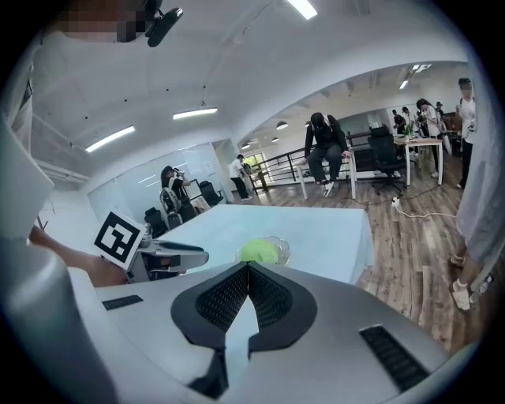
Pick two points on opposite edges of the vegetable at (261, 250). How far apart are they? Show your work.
Real span ≈ 9.7 cm
Edges: (241, 249), (278, 252)
Apparent span = √((278 − 241)² + (252 − 249)²) = 37 px
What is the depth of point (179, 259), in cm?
17.1
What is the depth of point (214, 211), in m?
1.052
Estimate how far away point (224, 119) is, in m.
3.835
